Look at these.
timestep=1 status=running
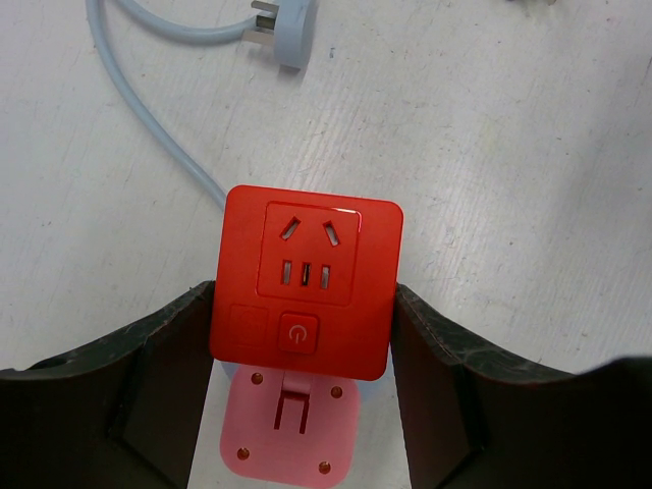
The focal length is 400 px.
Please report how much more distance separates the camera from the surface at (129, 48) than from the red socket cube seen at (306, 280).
4.4 inches

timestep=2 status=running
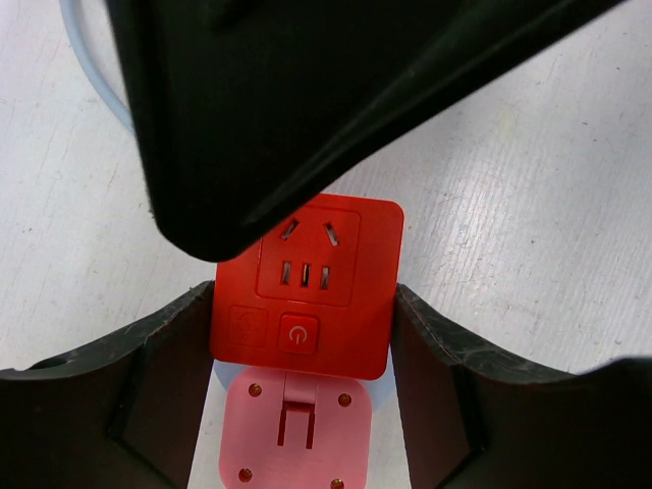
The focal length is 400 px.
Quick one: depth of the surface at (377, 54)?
1.7 inches

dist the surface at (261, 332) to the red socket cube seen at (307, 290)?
0.8 inches

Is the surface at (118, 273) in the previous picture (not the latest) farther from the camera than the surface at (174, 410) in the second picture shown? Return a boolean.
true

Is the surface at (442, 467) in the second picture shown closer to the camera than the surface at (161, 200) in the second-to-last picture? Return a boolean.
true

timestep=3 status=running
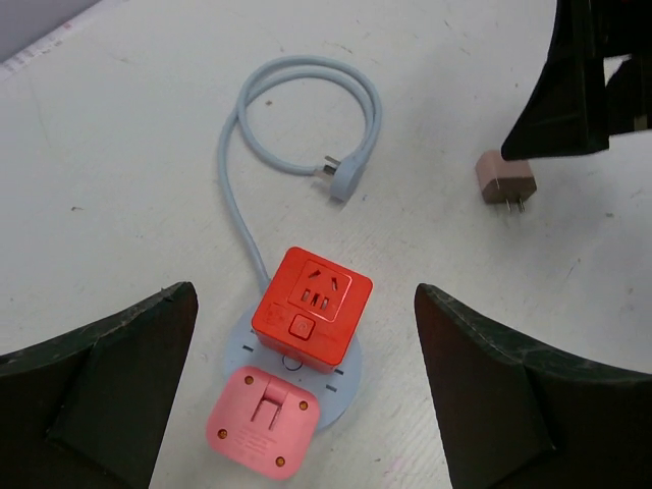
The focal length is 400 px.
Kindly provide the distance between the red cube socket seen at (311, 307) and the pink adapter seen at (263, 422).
3.2 inches

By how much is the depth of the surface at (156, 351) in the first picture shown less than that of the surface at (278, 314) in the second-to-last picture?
1.5 inches

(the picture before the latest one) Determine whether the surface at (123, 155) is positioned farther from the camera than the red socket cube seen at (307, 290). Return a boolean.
true

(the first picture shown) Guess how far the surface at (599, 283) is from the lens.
9.6 inches

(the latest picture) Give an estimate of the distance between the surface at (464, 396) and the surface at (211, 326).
10.1 inches

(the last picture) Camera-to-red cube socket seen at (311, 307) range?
9.5 inches

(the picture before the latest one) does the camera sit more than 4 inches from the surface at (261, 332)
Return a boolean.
true

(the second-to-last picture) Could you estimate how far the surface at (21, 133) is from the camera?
8.9 inches

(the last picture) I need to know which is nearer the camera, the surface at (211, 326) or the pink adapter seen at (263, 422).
the pink adapter seen at (263, 422)

